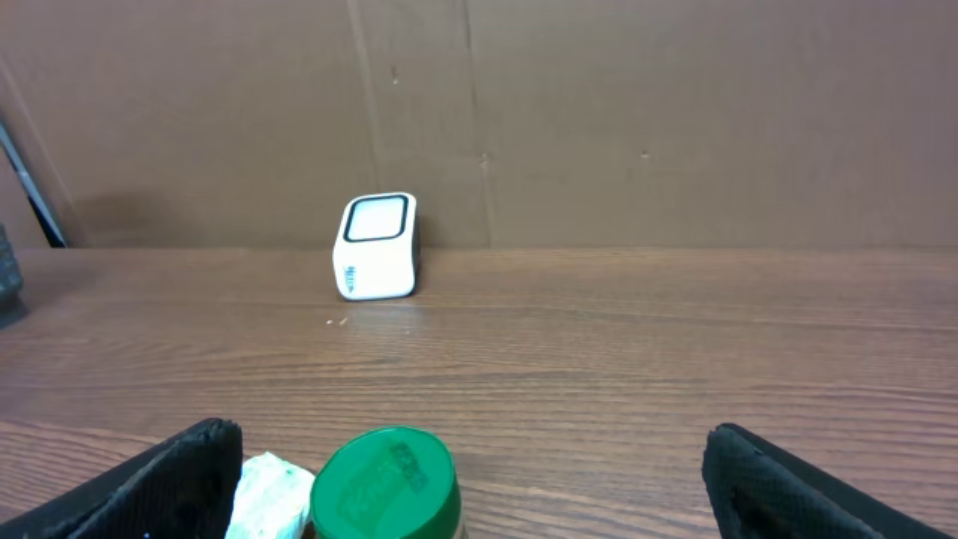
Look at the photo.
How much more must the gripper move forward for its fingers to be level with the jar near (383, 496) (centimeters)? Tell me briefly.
7.9 cm.

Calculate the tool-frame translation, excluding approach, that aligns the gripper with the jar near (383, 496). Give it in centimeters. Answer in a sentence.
Move 4.0 cm left and 10.7 cm down.

